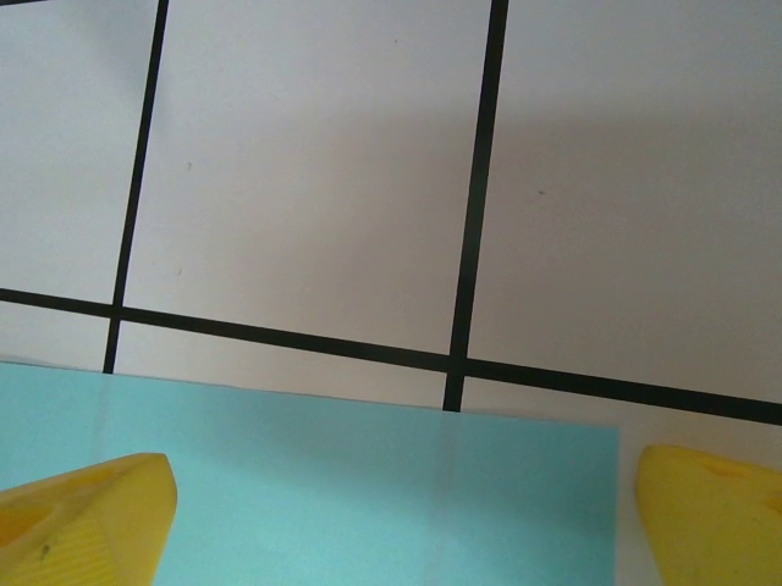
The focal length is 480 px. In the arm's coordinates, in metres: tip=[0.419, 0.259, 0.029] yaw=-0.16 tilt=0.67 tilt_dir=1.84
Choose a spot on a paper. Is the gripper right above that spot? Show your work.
Paper: pixel (367, 501)
Where the gripper would land: (422, 460)
Error right in the image ≈ -0.014 m
Error up in the image ≈ -0.010 m
Image right, in the arm's axes = (cos(yaw), sin(yaw)) = (cos(-0.16), sin(-0.16)) = (0.987, -0.159)
Image up, in the arm's axes = (-sin(yaw), cos(yaw)) = (0.159, 0.987)
Move = error right × image right + error up × image up = -0.014 × (0.987, -0.159) + (-0.010) × (0.159, 0.987) = (-0.015, -0.008) m
Target = tip + move = (0.419, 0.259) + (-0.015, -0.008) = (0.404, 0.251) m
Length of the move = √((-0.015)² + (-0.008)²) = 0.017 m
Lined up (within 0.02 m)? 0.017 < 0.02, so yes
